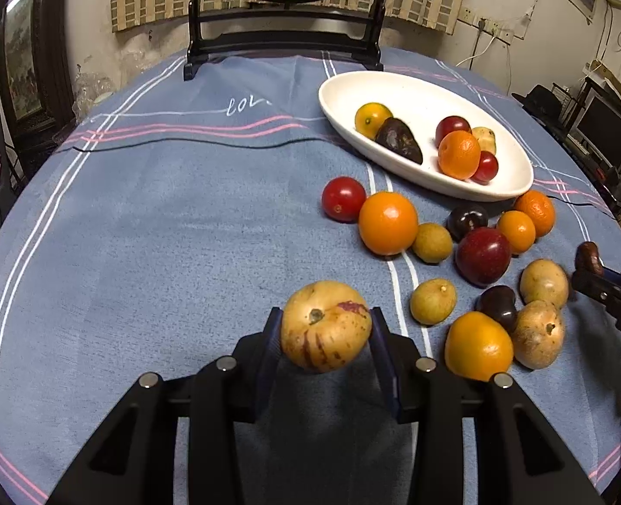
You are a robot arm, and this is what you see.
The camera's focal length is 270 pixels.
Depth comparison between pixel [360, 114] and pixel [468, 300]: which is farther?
Pixel [360, 114] is deeper.

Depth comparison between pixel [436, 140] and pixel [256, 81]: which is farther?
Pixel [256, 81] is deeper.

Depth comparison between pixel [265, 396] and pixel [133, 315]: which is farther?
Pixel [133, 315] is deeper.

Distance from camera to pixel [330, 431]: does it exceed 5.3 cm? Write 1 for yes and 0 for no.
1

